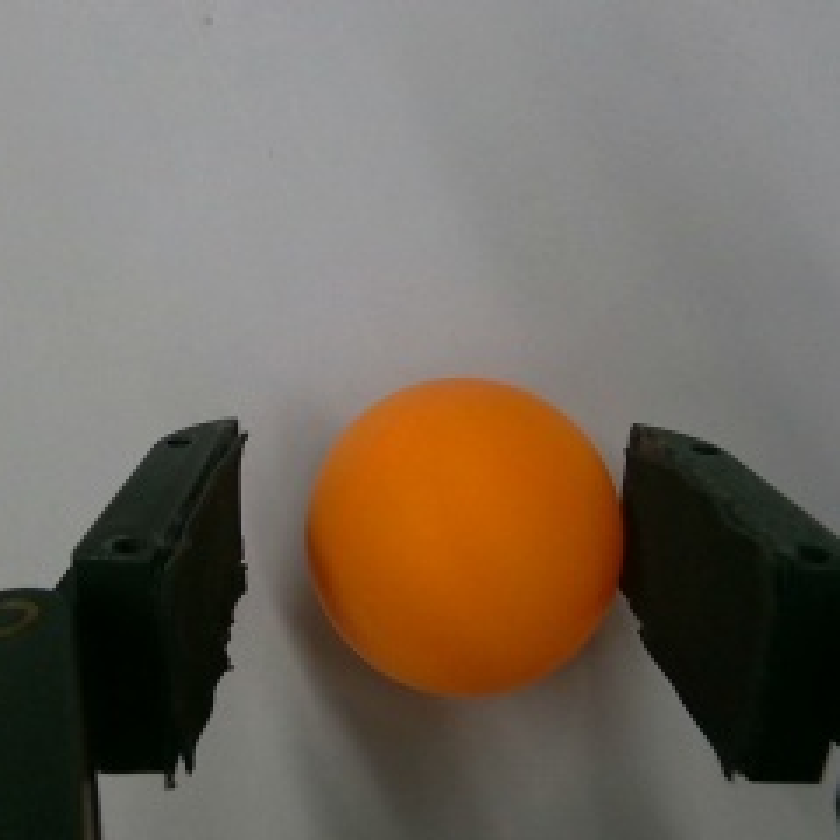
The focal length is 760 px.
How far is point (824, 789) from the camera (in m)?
0.09
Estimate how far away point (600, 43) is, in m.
0.13
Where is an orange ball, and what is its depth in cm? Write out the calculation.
Pixel: (463, 526)
Edge pixels: (309, 537), (621, 537)
Span in pixels = 621 - 309 = 312 px
Real span ~ 3.7 cm
Distance = focal length * real span / span in pixels = 760 * 3.7 / 312 = 9.0 cm
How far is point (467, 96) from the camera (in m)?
0.13
